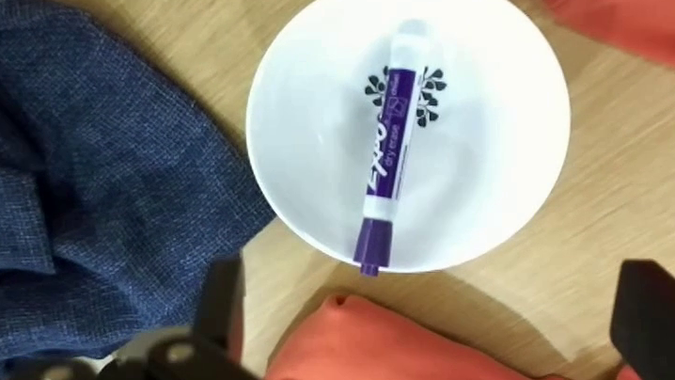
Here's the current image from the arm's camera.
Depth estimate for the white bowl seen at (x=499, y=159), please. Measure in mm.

Approx. 361mm.

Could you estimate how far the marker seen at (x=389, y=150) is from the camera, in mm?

Approx. 342mm.

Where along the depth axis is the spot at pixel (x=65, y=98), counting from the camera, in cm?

Approx. 38.4cm.

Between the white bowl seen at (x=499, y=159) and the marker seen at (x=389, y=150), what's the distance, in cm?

Approx. 6.1cm.

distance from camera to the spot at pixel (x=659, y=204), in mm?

Approx. 400mm.

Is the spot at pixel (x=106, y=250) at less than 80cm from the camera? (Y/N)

Y.

